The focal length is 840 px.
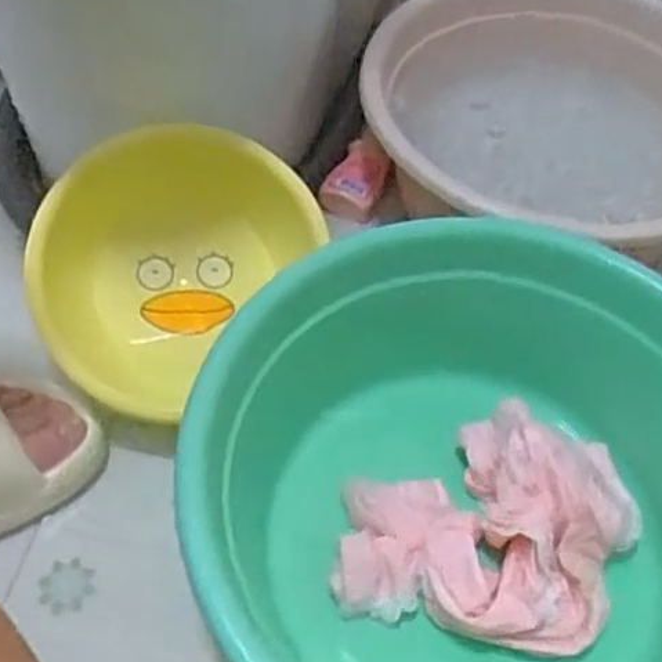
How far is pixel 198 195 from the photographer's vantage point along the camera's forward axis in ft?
2.205

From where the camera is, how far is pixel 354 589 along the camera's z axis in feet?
1.973

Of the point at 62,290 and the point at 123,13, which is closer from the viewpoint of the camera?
the point at 62,290

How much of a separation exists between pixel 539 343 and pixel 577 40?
0.343 m

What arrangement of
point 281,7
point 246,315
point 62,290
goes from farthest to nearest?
point 281,7, point 62,290, point 246,315

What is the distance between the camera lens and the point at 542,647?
1.902ft

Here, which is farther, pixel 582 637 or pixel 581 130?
pixel 581 130

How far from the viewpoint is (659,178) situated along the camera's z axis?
2.412 feet

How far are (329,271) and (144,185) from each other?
176 mm

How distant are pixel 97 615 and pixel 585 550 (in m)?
0.350

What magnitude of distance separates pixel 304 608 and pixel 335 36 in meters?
0.672

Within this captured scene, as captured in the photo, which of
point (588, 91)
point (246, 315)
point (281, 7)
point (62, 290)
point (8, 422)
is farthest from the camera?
point (281, 7)

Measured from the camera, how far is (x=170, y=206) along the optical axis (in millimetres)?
682

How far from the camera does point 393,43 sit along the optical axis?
0.809 meters

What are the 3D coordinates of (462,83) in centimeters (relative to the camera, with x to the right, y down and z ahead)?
(12.8, -24.1, 81.1)

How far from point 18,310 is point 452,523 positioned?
0.420 meters

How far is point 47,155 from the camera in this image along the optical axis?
30.88 inches

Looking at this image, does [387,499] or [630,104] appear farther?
[630,104]

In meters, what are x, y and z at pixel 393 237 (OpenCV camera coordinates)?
(0.046, -0.070, 0.621)

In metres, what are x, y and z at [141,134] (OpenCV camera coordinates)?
(-0.144, -0.149, 0.635)

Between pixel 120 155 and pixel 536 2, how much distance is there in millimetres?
459

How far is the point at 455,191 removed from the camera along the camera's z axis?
67.1 cm

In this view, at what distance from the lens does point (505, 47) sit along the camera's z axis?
0.826 metres
